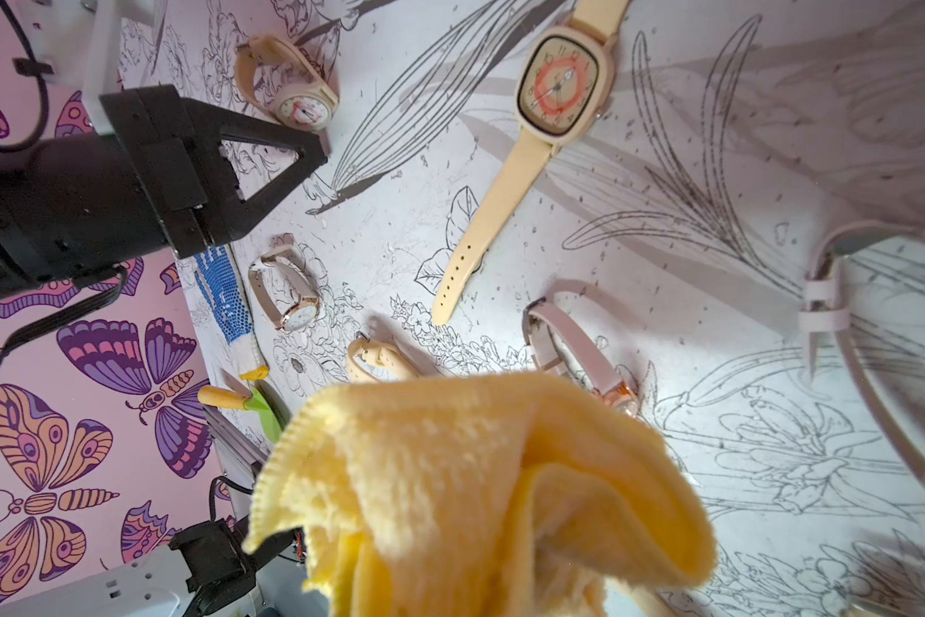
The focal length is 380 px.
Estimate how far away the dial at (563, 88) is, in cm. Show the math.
True span ≈ 2.7 cm
Endpoints: (526, 70), (588, 101)
Span in the image = √((588 − 526)² + (101 − 70)²) = 69 px
Depth = focal length × true span ÷ span in the image = 380 × 2.7 ÷ 69 = 14.9 cm
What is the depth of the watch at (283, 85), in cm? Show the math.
True span ≈ 7.3 cm
Endpoints: (242, 44), (324, 126)
Span in the image = √((324 − 242)² + (126 − 44)²) = 116 px
Depth = focal length × true span ÷ span in the image = 380 × 7.3 ÷ 116 = 23.9 cm
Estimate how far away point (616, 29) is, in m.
0.128
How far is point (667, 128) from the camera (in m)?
0.128
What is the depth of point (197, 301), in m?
0.541
